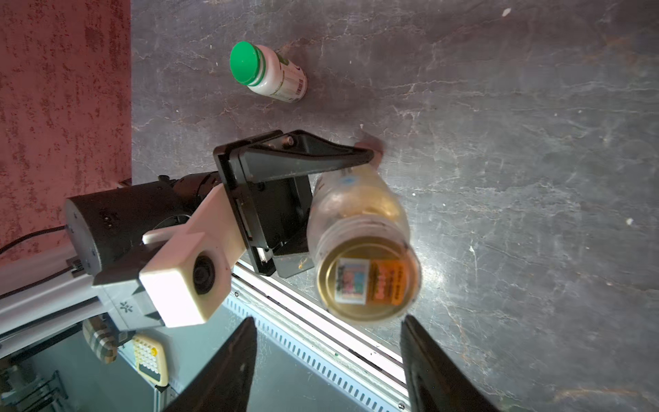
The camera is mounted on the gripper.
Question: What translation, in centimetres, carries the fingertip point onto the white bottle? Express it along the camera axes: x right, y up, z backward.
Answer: -5.2, 19.1, -19.8

